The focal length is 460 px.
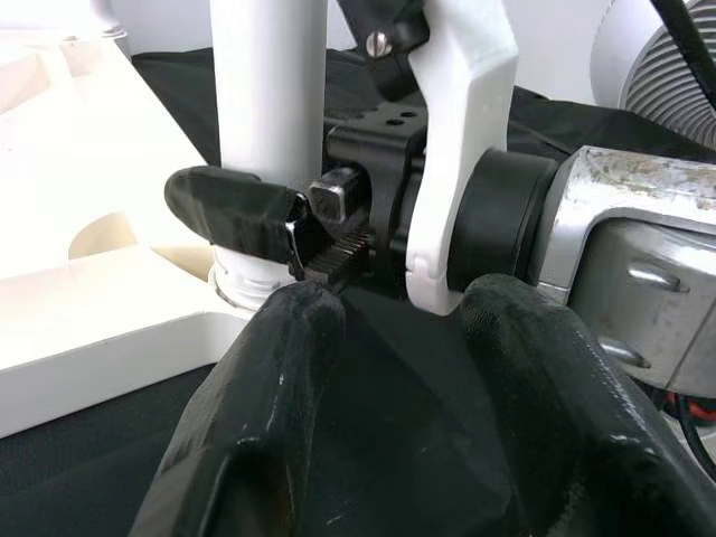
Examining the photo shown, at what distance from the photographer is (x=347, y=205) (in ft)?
0.39

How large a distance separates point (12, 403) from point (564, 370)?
7.01 inches

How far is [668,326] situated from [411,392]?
0.365 feet

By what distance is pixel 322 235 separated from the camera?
12.8 cm

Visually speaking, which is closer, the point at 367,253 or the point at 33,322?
the point at 367,253

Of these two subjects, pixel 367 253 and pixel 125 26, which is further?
pixel 125 26

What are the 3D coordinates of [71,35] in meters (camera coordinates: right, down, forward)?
(-0.281, -0.227, 0.434)

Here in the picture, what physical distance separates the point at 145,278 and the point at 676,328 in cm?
18.0

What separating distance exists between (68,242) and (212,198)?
138 mm

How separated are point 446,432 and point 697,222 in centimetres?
11.8

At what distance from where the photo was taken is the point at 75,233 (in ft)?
0.76

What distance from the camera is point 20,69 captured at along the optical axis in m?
0.37

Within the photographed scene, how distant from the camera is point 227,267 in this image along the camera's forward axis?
167mm

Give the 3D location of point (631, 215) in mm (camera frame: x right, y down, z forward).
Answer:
(58, -12, 97)

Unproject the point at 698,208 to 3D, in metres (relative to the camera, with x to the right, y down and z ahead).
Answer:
(0.069, -0.013, 0.093)

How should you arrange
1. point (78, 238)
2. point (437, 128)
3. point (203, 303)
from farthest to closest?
point (78, 238), point (203, 303), point (437, 128)

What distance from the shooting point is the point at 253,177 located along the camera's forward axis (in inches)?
5.43

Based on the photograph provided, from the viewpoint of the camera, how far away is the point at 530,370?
7.0 centimetres

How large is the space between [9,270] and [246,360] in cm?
20.9

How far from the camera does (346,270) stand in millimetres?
125

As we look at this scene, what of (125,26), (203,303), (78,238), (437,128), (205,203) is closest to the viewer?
(437,128)

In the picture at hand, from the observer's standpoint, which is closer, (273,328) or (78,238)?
(273,328)

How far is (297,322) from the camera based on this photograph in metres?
0.08
